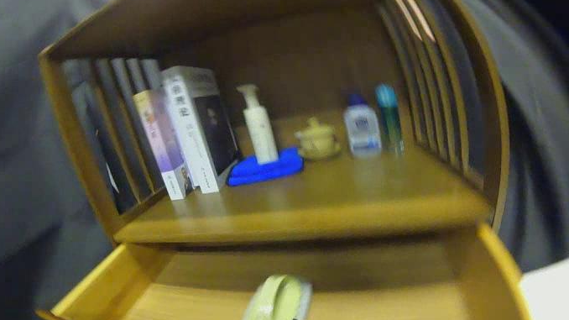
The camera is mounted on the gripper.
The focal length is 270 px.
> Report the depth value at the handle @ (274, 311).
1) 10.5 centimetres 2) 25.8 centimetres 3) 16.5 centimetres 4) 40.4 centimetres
2
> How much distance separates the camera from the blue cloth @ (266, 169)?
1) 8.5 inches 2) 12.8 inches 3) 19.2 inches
3
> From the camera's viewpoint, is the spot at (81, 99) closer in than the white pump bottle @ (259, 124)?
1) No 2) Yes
1
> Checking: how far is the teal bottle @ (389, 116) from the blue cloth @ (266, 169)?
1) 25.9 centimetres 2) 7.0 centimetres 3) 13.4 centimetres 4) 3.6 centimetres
1
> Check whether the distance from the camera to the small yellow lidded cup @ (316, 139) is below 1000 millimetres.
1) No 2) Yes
2
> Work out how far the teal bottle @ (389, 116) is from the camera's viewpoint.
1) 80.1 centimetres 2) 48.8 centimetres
2
